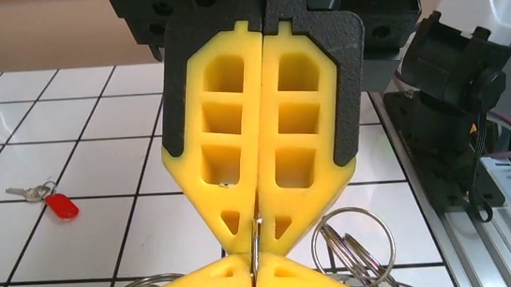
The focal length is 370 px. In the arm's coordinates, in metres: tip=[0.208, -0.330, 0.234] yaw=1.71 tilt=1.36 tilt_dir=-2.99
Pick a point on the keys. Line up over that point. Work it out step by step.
Keys: at (61, 206)
Where the gripper would land: (255, 272)
Error right in the picture ~ -0.219 m
Error up in the picture ~ 0.209 m
Picture right, in the arm's axes = (cos(yaw), sin(yaw)) = (cos(1.71), sin(1.71)) = (-0.139, 0.990)
Picture up, in the arm's axes = (-sin(yaw), cos(yaw)) = (-0.990, -0.139)
Move = error right * picture right + error up * picture up = -0.219 * (-0.139, 0.990) + 0.209 * (-0.990, -0.139) = (-0.176, -0.246) m
New position = tip + move = (0.208, -0.330) + (-0.176, -0.246) = (0.032, -0.576) m
Distance to move = sqrt((-0.176)**2 + (-0.246)**2) = 0.302 m
Lined up already (within 0.02 m)? 0.302 >= 0.02, so no
